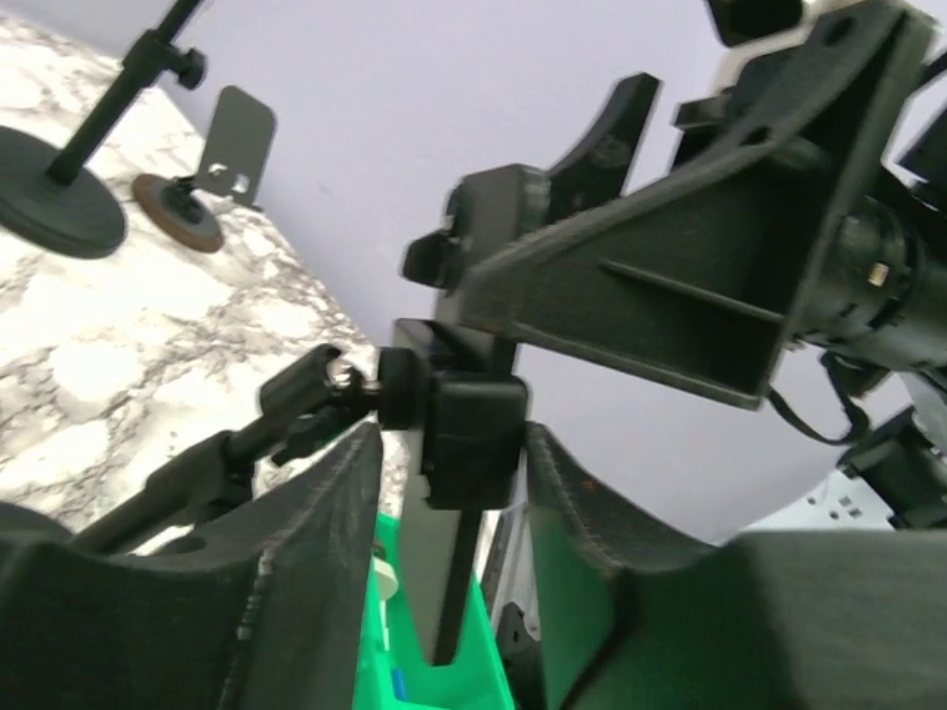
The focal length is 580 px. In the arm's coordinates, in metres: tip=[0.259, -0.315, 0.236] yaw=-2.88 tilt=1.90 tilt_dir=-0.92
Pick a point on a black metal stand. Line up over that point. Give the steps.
Black metal stand: at (56, 206)
Going straight down, the gripper lands at: (452, 435)
Gap right in the picture ≈ -0.214 m
Gap up in the picture ≈ 0.283 m
Picture right, in the arm's axes = (cos(yaw), sin(yaw)) = (cos(-2.88), sin(-2.88)) = (-0.966, -0.259)
Picture up, in the arm's axes = (-sin(yaw), cos(yaw)) = (0.259, -0.966)
Move = gap right · picture right + gap up · picture up = -0.214 · (-0.966, -0.259) + 0.283 · (0.259, -0.966) = (0.280, -0.218) m
Goal = tip + move = (0.259, -0.315) + (0.280, -0.218) = (0.539, -0.533) m
Length of the move = √(0.280² + (-0.218)²) = 0.355 m
Lined up already (within 0.02 m)? 0.355 ≥ 0.02, so no
